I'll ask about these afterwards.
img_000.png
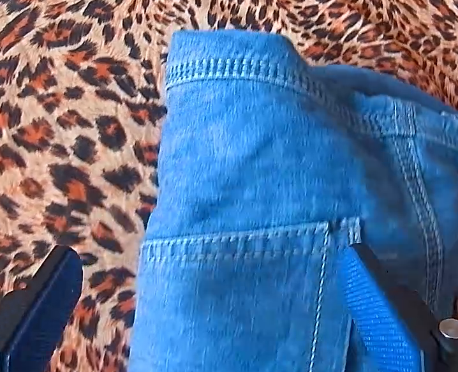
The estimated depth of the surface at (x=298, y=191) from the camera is 12.5 centimeters.
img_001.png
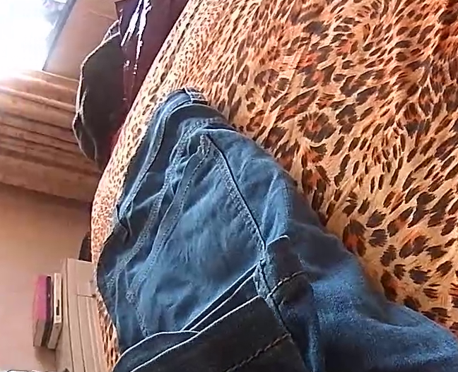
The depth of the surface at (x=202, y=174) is 30.8 centimeters.
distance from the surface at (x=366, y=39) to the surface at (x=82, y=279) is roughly 198.4 centimeters
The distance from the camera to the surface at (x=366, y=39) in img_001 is 25.3 centimeters.
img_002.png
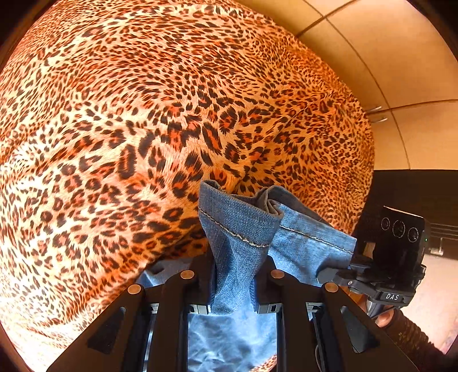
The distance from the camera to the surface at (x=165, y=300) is 5.8 centimeters.
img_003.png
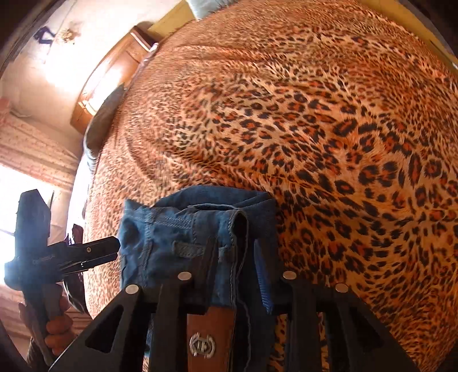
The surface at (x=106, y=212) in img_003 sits 40.5 centimeters from the camera.
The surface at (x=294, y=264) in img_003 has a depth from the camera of 15.3 centimeters.
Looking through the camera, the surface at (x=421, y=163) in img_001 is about 18.8 centimeters away.
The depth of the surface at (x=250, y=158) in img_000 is 12.6 centimeters.
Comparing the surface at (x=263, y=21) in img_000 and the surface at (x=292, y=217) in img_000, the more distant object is the surface at (x=263, y=21) in img_000.
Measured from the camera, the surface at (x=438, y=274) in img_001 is 16.2 centimeters away.
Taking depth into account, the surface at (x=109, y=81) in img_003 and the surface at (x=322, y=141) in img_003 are 188.3 centimeters apart.
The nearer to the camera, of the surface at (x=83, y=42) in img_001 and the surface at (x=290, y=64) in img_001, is the surface at (x=290, y=64) in img_001.
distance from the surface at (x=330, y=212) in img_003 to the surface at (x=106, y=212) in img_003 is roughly 51.6 centimeters
